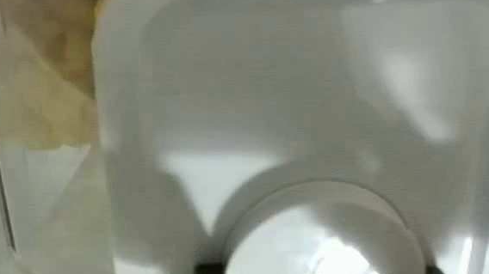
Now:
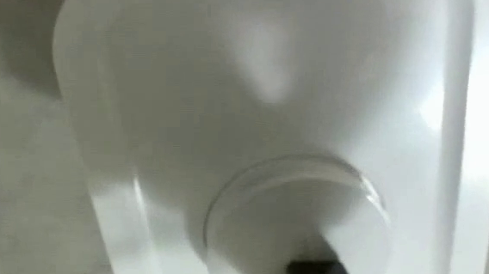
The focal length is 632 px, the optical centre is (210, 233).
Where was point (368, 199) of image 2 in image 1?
moved
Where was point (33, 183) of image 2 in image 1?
out of view
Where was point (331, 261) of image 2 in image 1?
on the gripper
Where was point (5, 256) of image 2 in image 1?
out of view
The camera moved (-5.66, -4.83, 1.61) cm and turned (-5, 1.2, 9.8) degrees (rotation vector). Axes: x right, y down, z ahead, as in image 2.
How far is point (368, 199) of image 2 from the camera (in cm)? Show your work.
Match in image 1: it moved, so can't triangulate
Depth by eye ≈ 15.9 cm
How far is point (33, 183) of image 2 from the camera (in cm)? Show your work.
Match in image 1: out of view, so can't triangulate
Depth by eye ≈ 36.0 cm
